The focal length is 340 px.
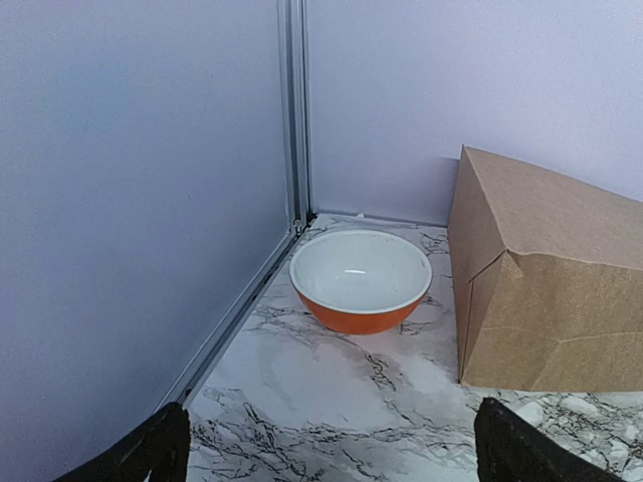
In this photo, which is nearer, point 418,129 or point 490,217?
point 490,217

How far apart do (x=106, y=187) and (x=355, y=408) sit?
228 mm

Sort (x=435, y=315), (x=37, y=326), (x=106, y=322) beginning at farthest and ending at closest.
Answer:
(x=435, y=315), (x=106, y=322), (x=37, y=326)

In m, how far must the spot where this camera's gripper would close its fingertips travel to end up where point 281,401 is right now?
0.15

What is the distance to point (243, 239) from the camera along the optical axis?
0.38 m

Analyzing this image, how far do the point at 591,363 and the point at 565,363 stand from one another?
26mm

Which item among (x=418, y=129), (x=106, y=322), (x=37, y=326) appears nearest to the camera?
(x=37, y=326)

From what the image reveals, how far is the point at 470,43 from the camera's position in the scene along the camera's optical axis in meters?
0.35

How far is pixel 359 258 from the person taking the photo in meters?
0.32

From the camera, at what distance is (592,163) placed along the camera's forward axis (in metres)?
0.37

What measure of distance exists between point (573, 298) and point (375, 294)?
0.17 meters

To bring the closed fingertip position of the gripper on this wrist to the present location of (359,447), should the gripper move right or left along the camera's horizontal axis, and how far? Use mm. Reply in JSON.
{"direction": "right", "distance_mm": 20}

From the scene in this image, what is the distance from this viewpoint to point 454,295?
327 millimetres

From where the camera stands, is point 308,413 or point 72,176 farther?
point 308,413

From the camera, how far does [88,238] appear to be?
0.18m

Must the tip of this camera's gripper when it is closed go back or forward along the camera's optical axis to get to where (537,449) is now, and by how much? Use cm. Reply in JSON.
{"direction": "back", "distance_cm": 3.4}

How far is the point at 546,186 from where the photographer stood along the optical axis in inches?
11.69

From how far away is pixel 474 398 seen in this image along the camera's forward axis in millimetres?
223

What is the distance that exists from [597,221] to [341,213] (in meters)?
0.38

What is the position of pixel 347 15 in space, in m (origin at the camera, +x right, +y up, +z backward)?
(0.026, 0.309, -0.379)

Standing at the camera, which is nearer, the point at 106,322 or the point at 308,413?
the point at 106,322

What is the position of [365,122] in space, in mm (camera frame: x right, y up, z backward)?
(52, 175, -450)

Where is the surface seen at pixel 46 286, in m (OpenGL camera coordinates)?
(-0.160, -0.022, -0.146)

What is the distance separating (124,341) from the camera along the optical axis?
209 mm

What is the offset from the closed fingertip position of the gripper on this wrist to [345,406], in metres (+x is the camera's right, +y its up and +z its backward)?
(0.012, -0.061, -0.133)

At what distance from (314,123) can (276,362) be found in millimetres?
345

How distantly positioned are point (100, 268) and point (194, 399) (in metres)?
0.12
